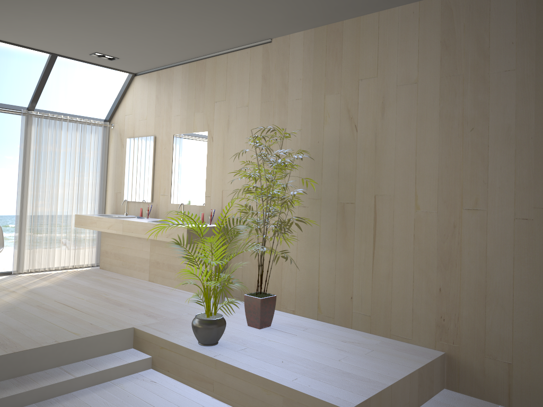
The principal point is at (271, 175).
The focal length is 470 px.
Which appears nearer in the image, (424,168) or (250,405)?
(250,405)

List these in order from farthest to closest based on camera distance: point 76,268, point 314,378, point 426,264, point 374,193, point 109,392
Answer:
1. point 76,268
2. point 374,193
3. point 426,264
4. point 109,392
5. point 314,378

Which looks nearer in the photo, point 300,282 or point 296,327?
point 296,327

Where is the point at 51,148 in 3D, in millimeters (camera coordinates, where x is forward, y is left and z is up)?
(6210, 2908, 361)

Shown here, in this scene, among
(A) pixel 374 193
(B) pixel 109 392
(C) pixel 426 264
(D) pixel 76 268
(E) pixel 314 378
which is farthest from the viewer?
(D) pixel 76 268

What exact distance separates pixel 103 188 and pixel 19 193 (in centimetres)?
113

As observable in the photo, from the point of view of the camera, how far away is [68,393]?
3192mm

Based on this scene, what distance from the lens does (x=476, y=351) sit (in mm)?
3379

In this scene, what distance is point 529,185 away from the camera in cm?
322

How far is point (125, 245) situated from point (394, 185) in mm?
3881

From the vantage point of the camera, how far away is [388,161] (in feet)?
12.9

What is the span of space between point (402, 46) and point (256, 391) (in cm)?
287

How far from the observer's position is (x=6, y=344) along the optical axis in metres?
3.36

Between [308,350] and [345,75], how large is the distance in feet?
7.77

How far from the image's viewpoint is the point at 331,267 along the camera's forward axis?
4.24 metres

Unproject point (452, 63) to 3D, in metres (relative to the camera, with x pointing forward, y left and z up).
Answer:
(3.61, -1.39, 0.86)

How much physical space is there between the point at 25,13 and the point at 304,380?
13.3 ft

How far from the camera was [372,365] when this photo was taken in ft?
10.5

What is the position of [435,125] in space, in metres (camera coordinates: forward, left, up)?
(3.67, -1.28, 0.39)

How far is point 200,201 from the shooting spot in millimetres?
5499

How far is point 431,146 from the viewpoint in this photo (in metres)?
3.69

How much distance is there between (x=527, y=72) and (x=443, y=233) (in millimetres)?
1295
